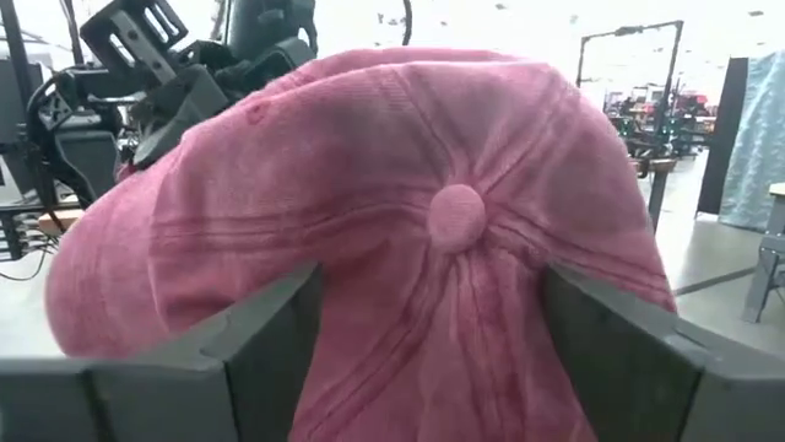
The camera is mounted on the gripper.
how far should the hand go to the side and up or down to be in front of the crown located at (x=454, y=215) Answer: Go 0.006m right and 0.020m up.
